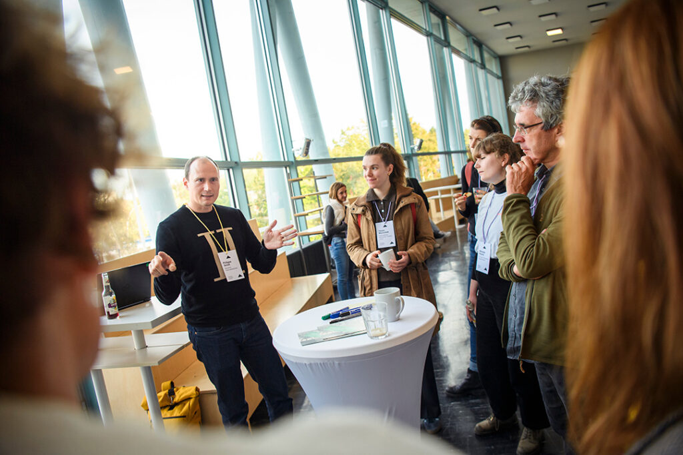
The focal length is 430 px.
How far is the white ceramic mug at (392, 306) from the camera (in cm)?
200.6
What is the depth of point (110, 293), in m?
2.23
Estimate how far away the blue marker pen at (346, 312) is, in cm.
213.7
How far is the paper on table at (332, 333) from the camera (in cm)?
194.4
